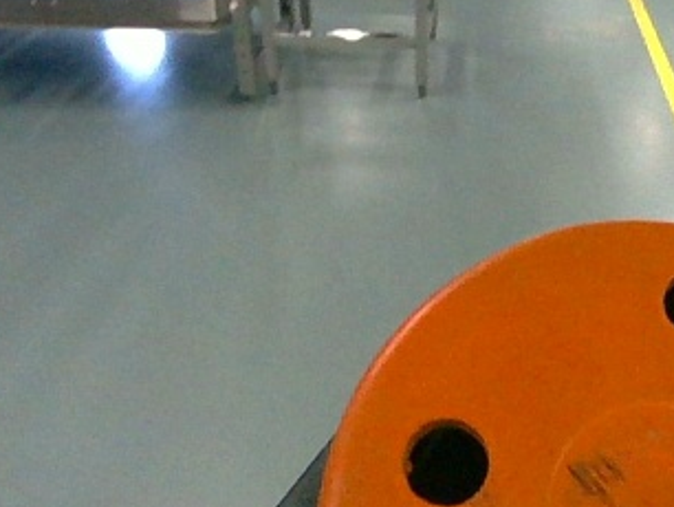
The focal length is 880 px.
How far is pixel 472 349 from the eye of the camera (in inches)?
2.76

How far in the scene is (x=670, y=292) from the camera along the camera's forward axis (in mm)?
67

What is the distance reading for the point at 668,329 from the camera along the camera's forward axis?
0.220 ft

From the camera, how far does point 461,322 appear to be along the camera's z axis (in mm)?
71

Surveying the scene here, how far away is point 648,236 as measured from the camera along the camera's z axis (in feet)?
0.221

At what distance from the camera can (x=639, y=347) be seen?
0.223 ft

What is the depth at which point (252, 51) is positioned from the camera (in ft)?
8.904

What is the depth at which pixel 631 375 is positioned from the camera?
0.069 m

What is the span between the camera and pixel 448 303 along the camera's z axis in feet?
0.244
